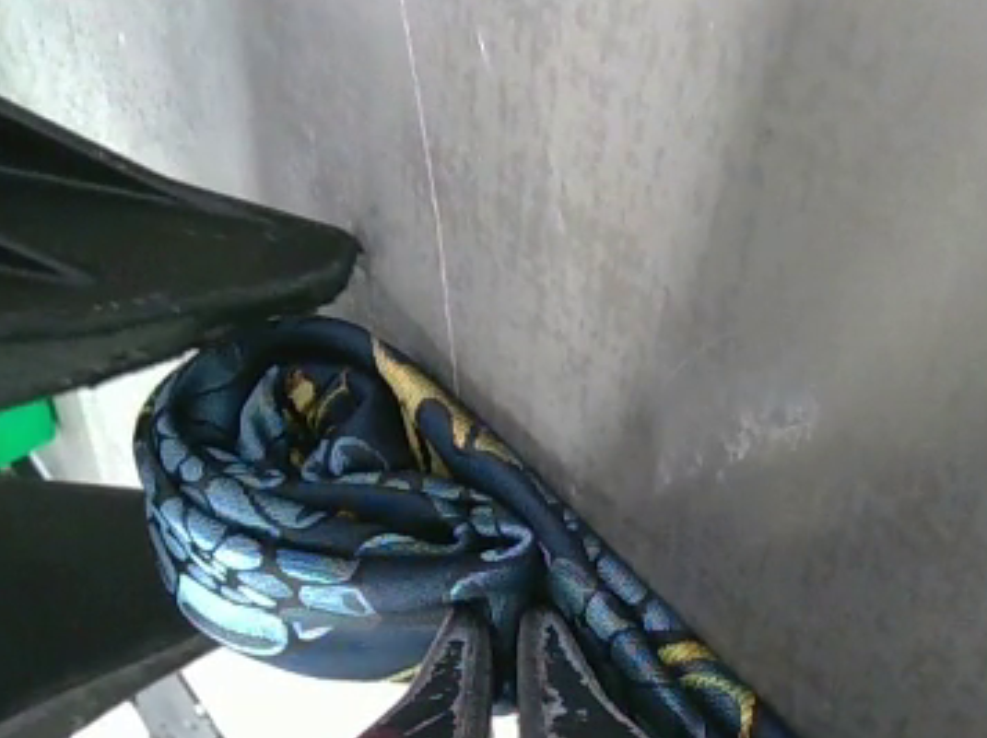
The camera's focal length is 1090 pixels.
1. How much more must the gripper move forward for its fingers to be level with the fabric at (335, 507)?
Estimated 7 mm.
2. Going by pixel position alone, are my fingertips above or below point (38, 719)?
The fingertips appear above point (38, 719) in the shot.
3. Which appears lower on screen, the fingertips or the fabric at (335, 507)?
The fingertips are lower in the image.
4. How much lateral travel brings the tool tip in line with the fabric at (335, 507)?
For the fabric at (335, 507): 23 mm to the left.
